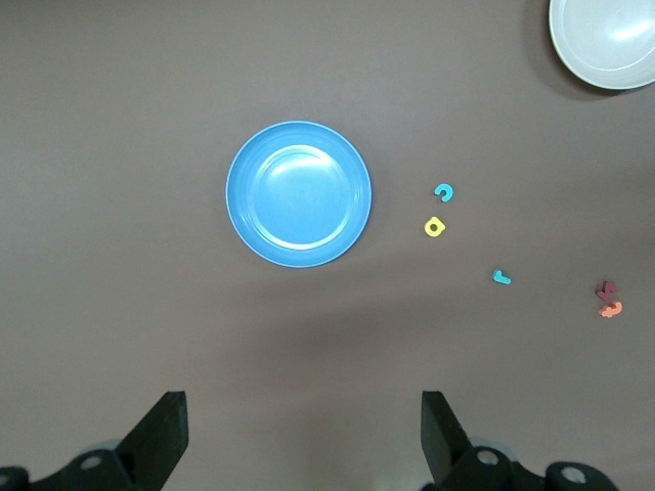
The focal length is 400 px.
[request] I'm wondering whether the blue plate at x=299, y=181 is less wide than 10 inches. Yes or no?
[reply] yes
